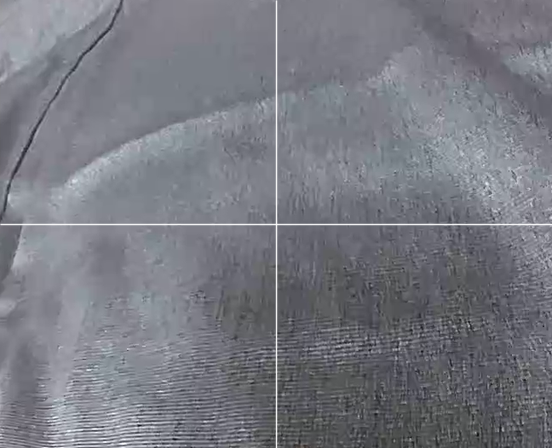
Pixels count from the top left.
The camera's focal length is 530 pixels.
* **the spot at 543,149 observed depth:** 14.6 centimetres
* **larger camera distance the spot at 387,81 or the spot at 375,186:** the spot at 387,81
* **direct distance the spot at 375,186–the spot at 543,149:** 5.6 centimetres
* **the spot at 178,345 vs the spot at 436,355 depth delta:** 4.1 centimetres
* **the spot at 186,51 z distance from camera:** 30.6 centimetres
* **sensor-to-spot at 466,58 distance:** 18.3 centimetres
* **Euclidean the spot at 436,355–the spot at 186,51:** 24.6 centimetres
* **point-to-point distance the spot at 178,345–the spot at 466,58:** 14.7 centimetres
